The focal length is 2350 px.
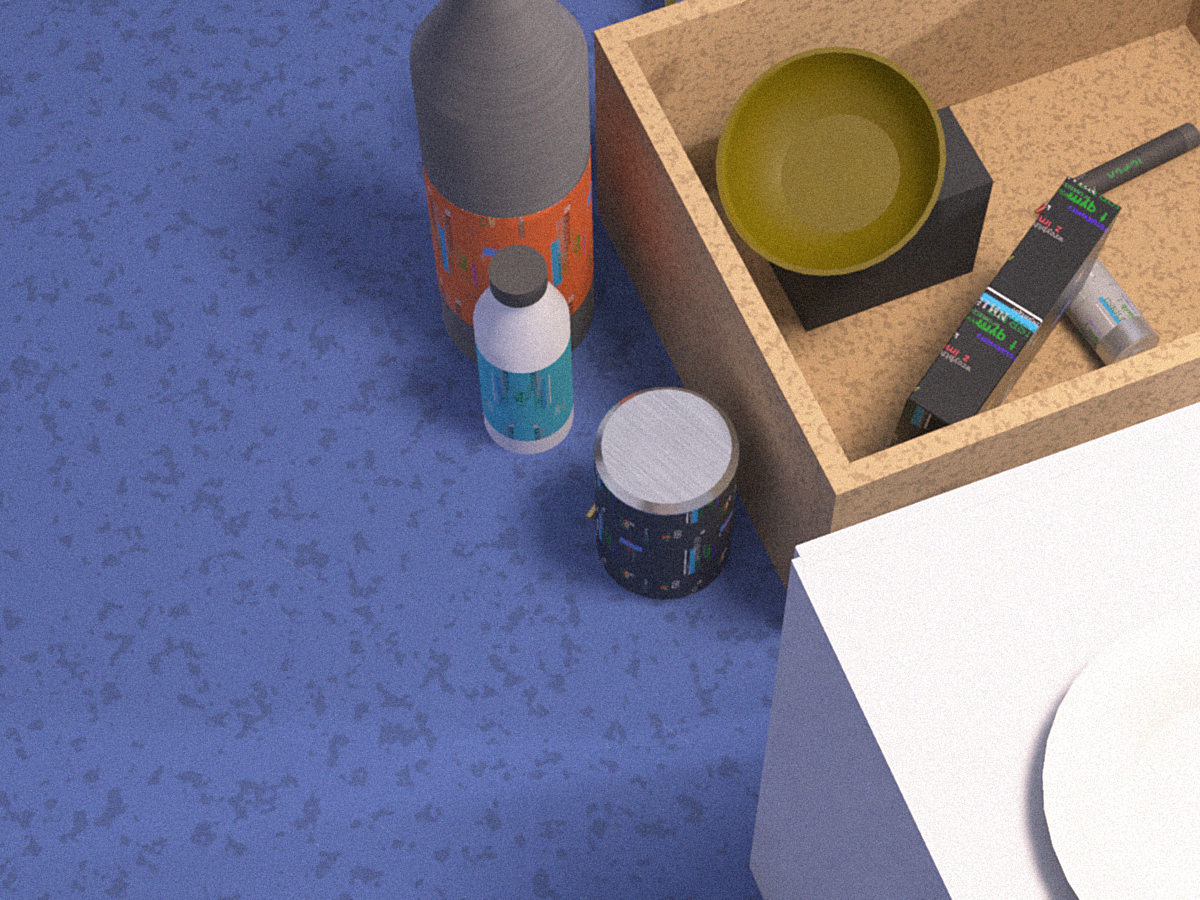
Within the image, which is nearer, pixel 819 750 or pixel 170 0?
pixel 819 750

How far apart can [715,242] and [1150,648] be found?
0.396 m

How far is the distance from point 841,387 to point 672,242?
0.152 m

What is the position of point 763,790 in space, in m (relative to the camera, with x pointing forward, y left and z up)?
(1.092, -0.076, -0.158)

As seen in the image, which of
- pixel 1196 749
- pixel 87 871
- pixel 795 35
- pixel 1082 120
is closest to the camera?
pixel 1196 749

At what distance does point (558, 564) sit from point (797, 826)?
28.2 cm

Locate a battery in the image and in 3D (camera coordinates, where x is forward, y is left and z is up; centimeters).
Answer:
(1110, 318), at (131.1, -28.5, 7.3)

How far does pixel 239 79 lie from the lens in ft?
4.728

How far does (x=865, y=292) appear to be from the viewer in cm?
133.3

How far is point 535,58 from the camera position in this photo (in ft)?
3.680

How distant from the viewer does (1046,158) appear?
1402 millimetres

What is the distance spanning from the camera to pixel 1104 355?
1315 mm

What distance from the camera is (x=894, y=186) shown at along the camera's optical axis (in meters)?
1.258

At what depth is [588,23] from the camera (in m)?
1.459

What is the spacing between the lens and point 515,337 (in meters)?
1.213

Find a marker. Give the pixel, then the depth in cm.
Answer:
[1139, 160], 138.2 cm

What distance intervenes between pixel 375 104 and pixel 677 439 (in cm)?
36.1

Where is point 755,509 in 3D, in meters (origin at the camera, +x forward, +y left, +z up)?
(1.273, -0.084, -0.032)
